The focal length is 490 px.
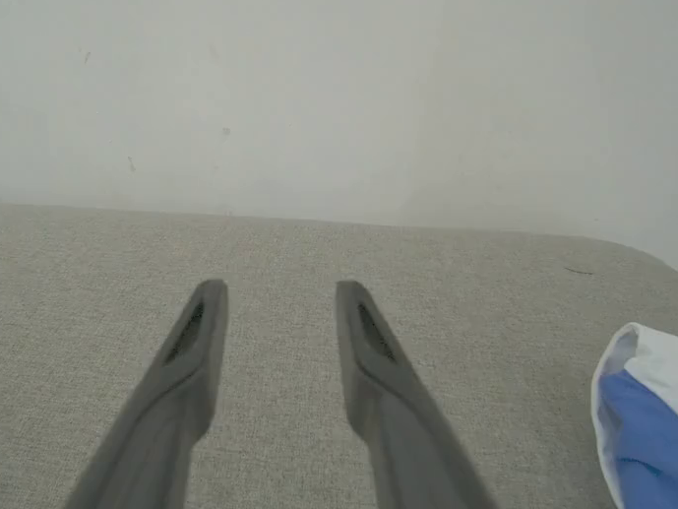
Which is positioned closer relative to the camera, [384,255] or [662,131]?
[384,255]

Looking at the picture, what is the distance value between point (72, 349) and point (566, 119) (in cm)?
50.7

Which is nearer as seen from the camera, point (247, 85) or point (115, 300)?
point (115, 300)

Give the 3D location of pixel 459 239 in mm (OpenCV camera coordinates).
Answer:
(106, -13, 449)

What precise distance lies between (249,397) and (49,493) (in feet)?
0.333

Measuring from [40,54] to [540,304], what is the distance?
1.824ft

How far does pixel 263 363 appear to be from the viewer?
11.00 inches

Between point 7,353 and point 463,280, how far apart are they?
31.3 cm

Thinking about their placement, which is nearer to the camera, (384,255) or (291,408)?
(291,408)

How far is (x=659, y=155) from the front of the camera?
545mm

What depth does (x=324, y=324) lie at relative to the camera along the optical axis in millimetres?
315

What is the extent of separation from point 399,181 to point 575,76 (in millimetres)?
203

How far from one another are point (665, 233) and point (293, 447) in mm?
551

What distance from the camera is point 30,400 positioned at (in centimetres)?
24.1

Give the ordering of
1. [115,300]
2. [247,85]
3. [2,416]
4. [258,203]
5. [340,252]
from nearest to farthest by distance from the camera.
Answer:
[2,416] < [115,300] < [340,252] < [247,85] < [258,203]

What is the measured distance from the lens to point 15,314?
0.294 metres

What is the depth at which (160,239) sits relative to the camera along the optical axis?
0.397m

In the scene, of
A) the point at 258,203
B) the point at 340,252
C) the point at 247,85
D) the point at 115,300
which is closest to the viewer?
the point at 115,300

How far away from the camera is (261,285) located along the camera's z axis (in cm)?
34.6

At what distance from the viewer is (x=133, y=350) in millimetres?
277

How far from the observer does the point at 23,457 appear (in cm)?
21.5

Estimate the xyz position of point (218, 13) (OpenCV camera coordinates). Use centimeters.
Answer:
(-12.2, -24.5, 47.0)

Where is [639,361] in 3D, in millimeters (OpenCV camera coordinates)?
(135, 49, 237)
